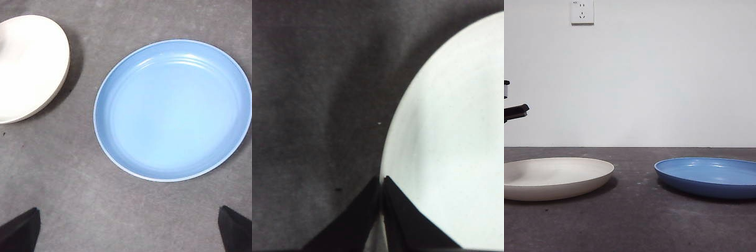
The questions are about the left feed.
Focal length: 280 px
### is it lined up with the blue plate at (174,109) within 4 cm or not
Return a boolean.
false

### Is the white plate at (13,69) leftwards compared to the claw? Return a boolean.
true

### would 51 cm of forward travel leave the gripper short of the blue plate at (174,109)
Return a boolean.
false

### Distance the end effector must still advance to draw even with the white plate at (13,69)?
That'd be 385 mm.

